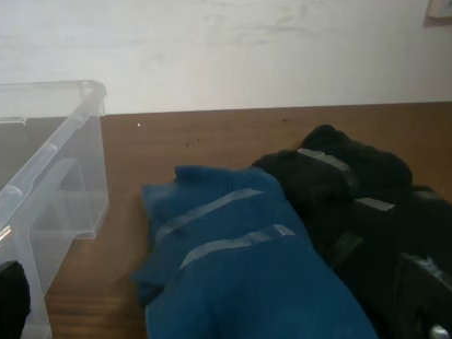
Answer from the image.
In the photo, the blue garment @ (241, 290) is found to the right of the gripper.
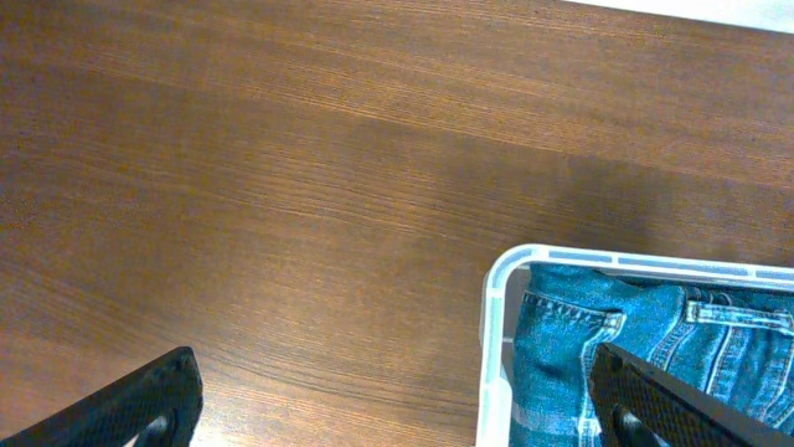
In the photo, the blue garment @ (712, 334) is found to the right of the gripper.
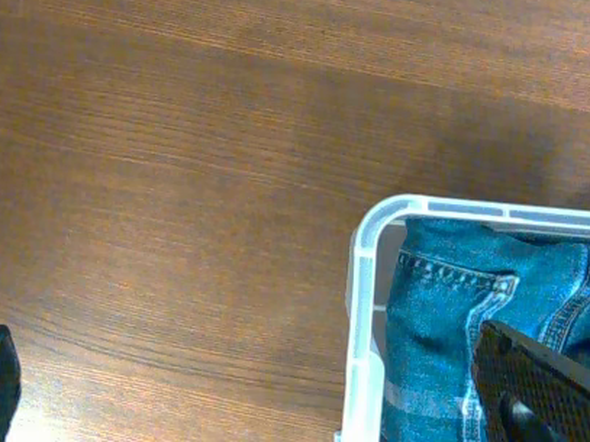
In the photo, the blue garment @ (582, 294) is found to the right of the gripper.
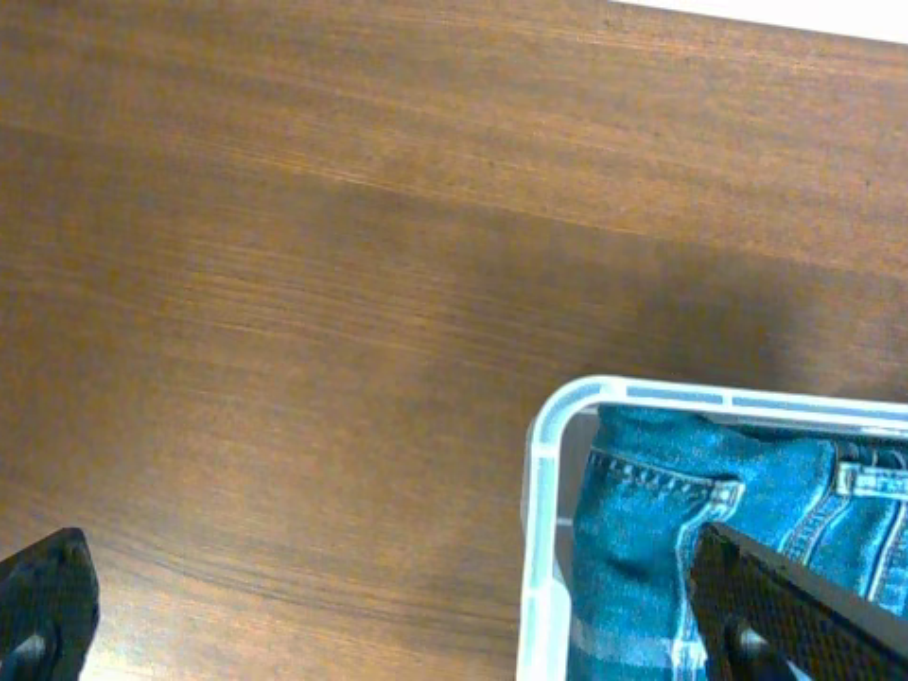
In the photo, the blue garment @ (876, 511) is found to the right of the gripper.
